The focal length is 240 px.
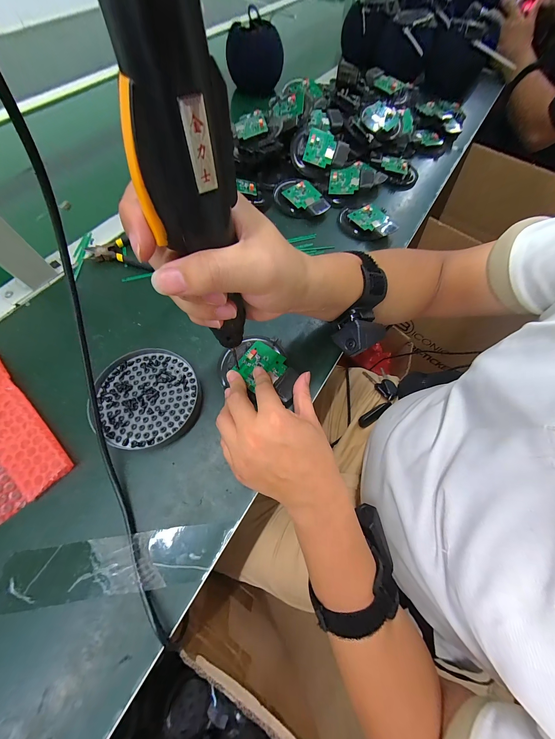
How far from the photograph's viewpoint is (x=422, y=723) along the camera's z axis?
0.188m

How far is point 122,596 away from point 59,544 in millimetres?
78

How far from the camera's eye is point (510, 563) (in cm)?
17.1

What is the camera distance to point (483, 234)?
748 millimetres

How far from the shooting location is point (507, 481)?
0.193 m

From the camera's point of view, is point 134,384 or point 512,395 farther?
point 134,384

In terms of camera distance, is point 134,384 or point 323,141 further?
point 323,141

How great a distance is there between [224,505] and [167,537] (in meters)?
0.058

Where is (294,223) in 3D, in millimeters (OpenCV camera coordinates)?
(29, -260, 432)

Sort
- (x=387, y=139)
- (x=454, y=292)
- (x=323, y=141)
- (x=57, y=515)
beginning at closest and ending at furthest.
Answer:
1. (x=57, y=515)
2. (x=454, y=292)
3. (x=323, y=141)
4. (x=387, y=139)

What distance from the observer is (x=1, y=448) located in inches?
9.83

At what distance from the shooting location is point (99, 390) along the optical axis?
27.6 centimetres

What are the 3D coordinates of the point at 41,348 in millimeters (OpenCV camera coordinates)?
(-303, -27, 312)

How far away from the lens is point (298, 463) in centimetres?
21.3

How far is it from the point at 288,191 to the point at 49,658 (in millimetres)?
643

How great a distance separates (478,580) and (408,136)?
775 millimetres

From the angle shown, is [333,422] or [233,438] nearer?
[233,438]

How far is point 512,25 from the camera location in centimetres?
76.7

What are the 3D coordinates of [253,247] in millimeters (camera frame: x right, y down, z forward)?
(-14, -73, 147)

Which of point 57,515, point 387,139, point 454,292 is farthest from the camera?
point 387,139

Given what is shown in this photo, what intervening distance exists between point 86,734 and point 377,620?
240 mm

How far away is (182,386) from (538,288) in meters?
0.378

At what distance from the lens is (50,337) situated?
32.2cm
